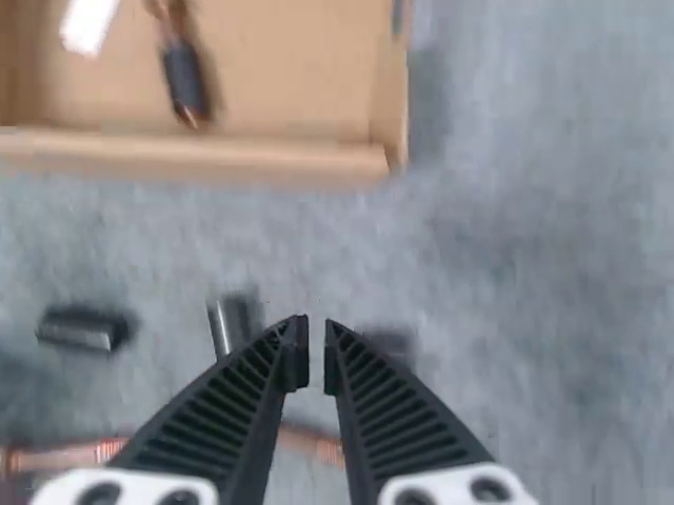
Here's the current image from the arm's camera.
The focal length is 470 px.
Is the separation between the spot at pixel column 220, row 388 and the camera under 20 cm? (Y/N) -> Y
Please report the distance between the lens and the spot at pixel column 322, row 256. -> roughly 23.9 cm
Would you say the spot at pixel column 535, row 43 or the spot at pixel column 328, row 177 is farther from the camera? -> the spot at pixel column 535, row 43
Which object lies further away from the lens, the spot at pixel column 313, row 446 or the spot at pixel column 116, row 473? -> the spot at pixel column 313, row 446
From the camera, how far is the spot at pixel column 150, row 293? -> roughly 23.3 cm
Now find how far the spot at pixel column 116, row 473 is from the spot at pixel column 535, row 43. -> roughly 26.7 cm
Between the spot at pixel column 322, row 256 and the spot at pixel column 150, row 293, what's the distance? -> roughly 8.6 cm
